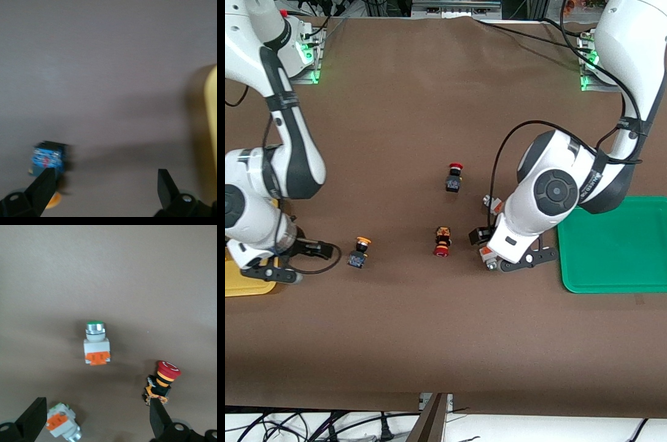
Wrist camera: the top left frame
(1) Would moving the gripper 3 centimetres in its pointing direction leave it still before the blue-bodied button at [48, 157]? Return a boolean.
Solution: True
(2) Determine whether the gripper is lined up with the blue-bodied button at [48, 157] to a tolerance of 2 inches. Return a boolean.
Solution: False
